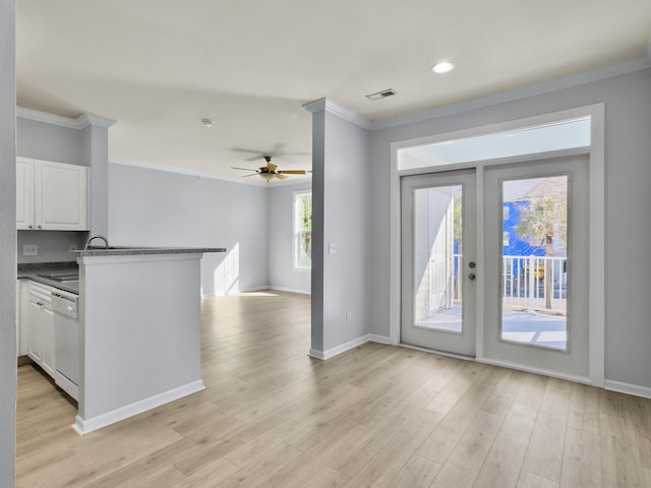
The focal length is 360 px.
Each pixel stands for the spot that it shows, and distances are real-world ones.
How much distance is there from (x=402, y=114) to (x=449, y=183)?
3.25 feet

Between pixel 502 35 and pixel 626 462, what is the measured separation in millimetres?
2836

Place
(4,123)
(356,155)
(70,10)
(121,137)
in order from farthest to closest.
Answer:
(121,137), (356,155), (70,10), (4,123)

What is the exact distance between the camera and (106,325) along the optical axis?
242 cm

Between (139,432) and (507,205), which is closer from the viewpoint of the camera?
(139,432)

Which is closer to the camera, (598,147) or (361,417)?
(361,417)

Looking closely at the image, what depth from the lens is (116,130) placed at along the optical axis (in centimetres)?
478

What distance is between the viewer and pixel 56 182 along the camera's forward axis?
4.05 m

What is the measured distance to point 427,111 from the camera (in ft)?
13.1

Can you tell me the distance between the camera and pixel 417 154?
4.17 metres

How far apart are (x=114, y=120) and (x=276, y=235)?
5070mm

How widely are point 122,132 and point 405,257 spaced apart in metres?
4.15

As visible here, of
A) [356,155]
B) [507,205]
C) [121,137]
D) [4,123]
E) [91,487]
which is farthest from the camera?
[121,137]

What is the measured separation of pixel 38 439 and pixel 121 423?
0.46 meters

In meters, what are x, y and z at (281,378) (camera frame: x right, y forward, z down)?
(-0.40, 3.25, 1.23)

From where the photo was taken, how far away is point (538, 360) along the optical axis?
3389 mm

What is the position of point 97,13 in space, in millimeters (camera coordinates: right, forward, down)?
(-1496, 2332, -1509)

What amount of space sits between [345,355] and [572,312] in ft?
7.27

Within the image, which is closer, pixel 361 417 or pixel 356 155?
pixel 361 417

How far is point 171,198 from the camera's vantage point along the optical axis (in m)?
7.25

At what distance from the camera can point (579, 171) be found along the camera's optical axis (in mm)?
3191

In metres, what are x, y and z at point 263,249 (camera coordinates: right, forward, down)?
(-1.58, 9.12, 0.14)

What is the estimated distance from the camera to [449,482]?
1.87 meters
